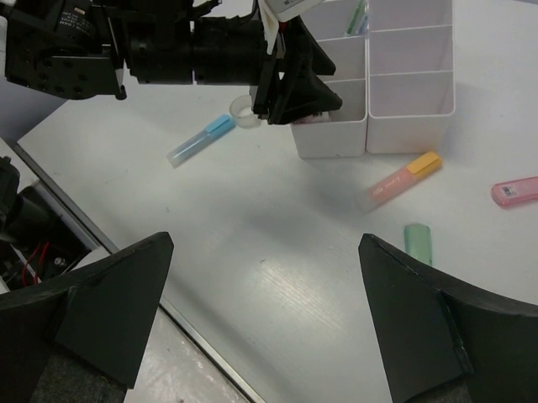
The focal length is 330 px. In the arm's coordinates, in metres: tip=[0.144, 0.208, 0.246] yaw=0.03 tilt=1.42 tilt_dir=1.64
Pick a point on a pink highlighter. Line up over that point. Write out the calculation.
Pink highlighter: at (508, 193)
Going straight down, the gripper lands at: (323, 330)
Gap right in the picture ≈ 0.216 m
Gap up in the picture ≈ 0.134 m
Picture right, in the arm's axes = (cos(yaw), sin(yaw)) = (cos(0.03), sin(0.03)) = (1.000, 0.030)
Picture up, in the arm's axes = (-sin(yaw), cos(yaw)) = (-0.030, 1.000)
Move = gap right × picture right + gap up × picture up = 0.216 × (1.000, 0.030) + 0.134 × (-0.030, 1.000) = (0.212, 0.140) m
Target = tip + move = (0.144, 0.208) + (0.212, 0.140) = (0.356, 0.348) m
Length of the move = √(0.212² + 0.140²) = 0.254 m
Lined up before the move (within 0.02 m)? 0.254 ≥ 0.02, so no
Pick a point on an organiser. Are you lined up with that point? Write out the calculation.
Organiser: at (392, 80)
Going straight down, the gripper lands at: (323, 330)
Gap right in the picture ≈ 0.109 m
Gap up in the picture ≈ 0.258 m
Picture right, in the arm's axes = (cos(yaw), sin(yaw)) = (cos(0.03), sin(0.03)) = (1.000, 0.030)
Picture up, in the arm's axes = (-sin(yaw), cos(yaw)) = (-0.030, 1.000)
Move = gap right × picture right + gap up × picture up = 0.109 × (1.000, 0.030) + 0.258 × (-0.030, 1.000) = (0.101, 0.261) m
Target = tip + move = (0.144, 0.208) + (0.101, 0.261) = (0.245, 0.469) m
Length of the move = √(0.101² + 0.261²) = 0.280 m
Lined up (within 0.02 m)? 0.280 ≥ 0.02, so no
